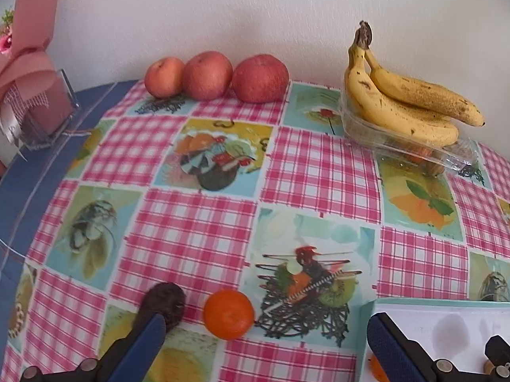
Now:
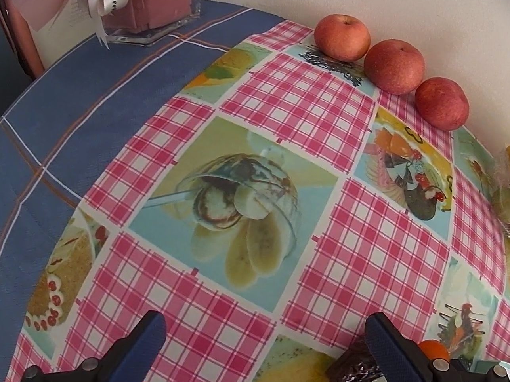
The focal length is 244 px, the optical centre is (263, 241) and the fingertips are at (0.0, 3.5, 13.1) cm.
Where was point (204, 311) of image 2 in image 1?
[76, 299]
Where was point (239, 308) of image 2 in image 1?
[89, 292]
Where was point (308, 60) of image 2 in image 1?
[140, 112]
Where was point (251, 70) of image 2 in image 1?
[100, 142]
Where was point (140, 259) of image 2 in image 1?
[50, 279]
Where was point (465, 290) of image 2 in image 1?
[294, 234]
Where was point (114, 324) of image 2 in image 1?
[43, 319]
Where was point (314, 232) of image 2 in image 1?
[125, 234]
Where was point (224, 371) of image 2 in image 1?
[87, 333]
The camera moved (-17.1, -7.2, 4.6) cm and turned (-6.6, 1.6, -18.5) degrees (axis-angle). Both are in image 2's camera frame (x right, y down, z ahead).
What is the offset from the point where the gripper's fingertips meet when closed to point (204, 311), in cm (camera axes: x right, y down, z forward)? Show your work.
Same point in image 1: (76, 299)
Lens distortion: too large to triangulate
Estimated depth ≈ 14.4 cm
Right of the camera ≈ -3.7 cm
Down from the camera ≈ 4.4 cm
From the fingertips = (right, down, depth) − fingertips = (-3.7, 4.4, 14.4) − (0.0, 3.5, 13.1) = (-3.7, 0.9, 1.3) cm
Between the fingers? maybe
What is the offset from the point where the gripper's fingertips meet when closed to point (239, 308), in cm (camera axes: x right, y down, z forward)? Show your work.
Same point in image 1: (89, 292)
Lens distortion: too large to triangulate
Estimated depth ≈ 14.7 cm
Right of the camera = (x − centre x) × depth / focal length = (239 − 263) × 14.7 / 244 = -1.4 cm
Down from the camera = (y − centre y) × depth / focal length = (308 − 241) × 14.7 / 244 = 4.0 cm
From the fingertips = (right, down, depth) − fingertips = (-1.4, 4.0, 14.7) − (0.0, 3.5, 13.1) = (-1.4, 0.5, 1.6) cm
Between the fingers? maybe
